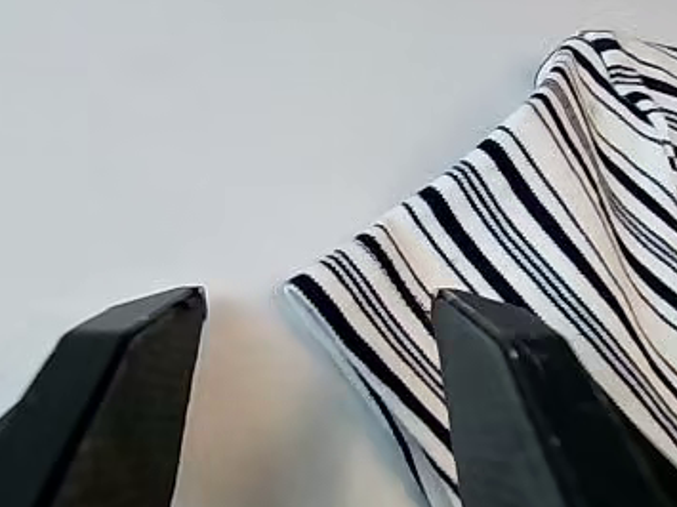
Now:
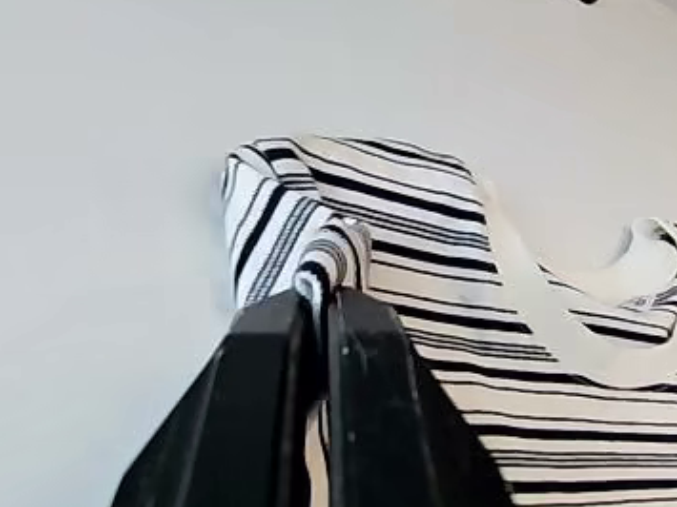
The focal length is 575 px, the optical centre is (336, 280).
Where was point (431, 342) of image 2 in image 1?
out of view
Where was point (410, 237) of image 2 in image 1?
out of view
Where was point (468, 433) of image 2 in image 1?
on the gripper
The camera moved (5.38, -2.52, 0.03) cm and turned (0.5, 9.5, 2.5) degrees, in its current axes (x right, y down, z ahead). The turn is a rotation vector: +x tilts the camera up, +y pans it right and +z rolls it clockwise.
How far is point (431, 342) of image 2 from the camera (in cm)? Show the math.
Same point in image 1: out of view, so can't triangulate
Depth ~ 16.6 cm
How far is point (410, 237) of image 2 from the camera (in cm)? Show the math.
Same point in image 1: out of view, so can't triangulate
Depth ~ 17.9 cm
